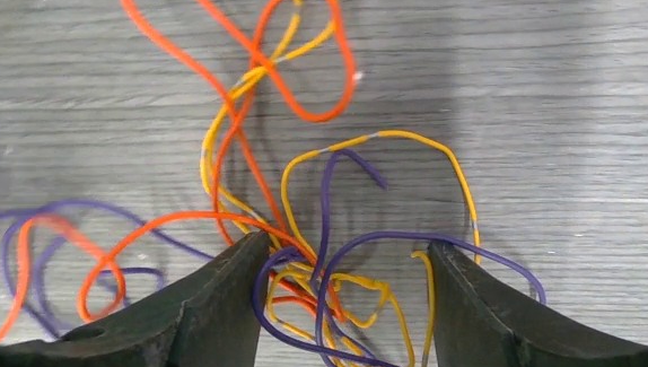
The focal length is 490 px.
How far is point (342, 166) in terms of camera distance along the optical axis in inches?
5.77

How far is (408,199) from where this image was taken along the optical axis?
0.480 ft

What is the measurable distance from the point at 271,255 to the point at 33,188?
81 millimetres

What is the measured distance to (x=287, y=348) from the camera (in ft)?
0.544

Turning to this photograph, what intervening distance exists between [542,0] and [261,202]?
0.099 m

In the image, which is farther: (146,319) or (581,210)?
(581,210)

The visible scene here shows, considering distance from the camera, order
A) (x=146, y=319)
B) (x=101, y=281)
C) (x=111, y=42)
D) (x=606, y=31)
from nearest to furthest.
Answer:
(x=146, y=319), (x=606, y=31), (x=111, y=42), (x=101, y=281)

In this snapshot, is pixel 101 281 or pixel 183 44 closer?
pixel 183 44

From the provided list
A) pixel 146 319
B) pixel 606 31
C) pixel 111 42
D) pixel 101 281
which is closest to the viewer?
pixel 146 319

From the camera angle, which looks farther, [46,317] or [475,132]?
[46,317]

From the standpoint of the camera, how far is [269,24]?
139 millimetres

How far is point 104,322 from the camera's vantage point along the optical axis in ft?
0.280

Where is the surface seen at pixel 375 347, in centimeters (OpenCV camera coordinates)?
(1.7, 5.5, 16.1)

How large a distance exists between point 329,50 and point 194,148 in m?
0.051

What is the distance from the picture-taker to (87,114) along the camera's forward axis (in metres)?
0.154

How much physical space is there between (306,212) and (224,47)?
0.177 ft

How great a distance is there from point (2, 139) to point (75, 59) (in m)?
0.037

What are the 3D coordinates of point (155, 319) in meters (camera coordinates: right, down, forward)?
(-0.029, 0.023, 0.085)

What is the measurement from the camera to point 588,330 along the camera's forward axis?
7.8 centimetres

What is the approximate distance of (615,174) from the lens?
0.136 meters

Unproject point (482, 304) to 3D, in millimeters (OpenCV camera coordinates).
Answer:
(30, 23, 91)

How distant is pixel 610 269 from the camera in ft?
0.469

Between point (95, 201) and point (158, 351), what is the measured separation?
0.106m
